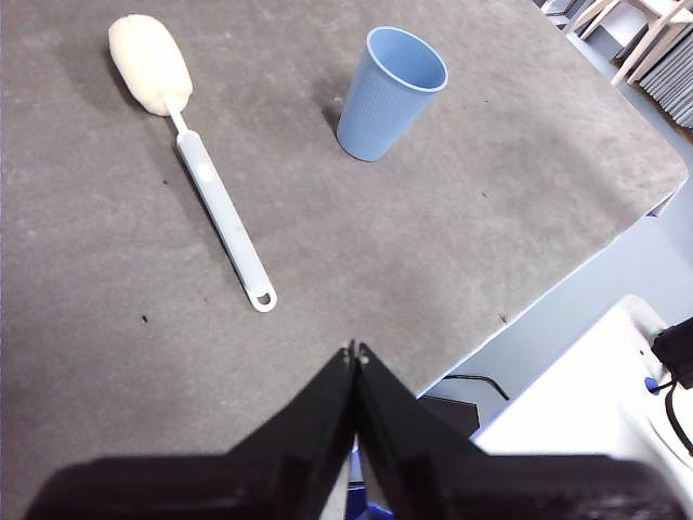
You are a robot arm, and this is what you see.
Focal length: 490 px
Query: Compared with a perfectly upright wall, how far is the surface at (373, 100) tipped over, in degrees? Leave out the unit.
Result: 14
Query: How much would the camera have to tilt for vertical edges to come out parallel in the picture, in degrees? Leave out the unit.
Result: 50
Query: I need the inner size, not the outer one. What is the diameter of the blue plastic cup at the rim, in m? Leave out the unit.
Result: 0.079
